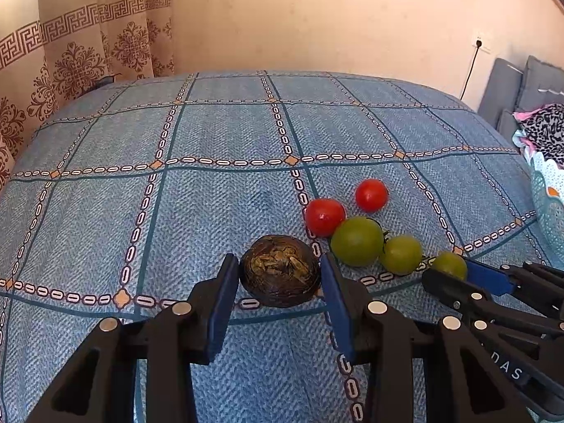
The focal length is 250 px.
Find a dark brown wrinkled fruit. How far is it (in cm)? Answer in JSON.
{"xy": [280, 271], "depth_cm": 11.2}
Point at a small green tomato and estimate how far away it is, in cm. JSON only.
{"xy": [449, 265], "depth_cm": 13.9}
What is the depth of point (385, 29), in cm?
87.6
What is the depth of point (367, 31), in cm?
88.5
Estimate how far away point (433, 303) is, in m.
0.143
